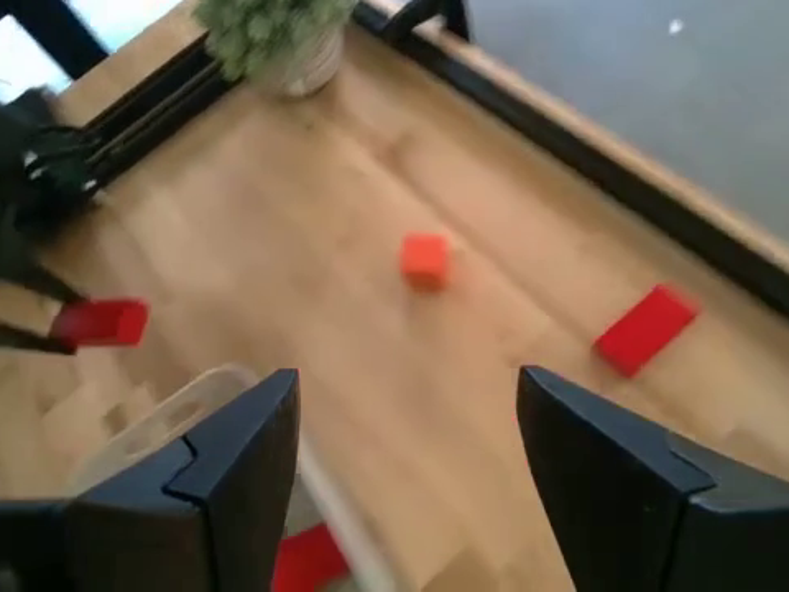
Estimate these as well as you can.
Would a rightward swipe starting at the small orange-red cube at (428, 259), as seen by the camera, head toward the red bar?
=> Yes
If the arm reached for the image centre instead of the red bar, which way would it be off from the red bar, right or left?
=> Left
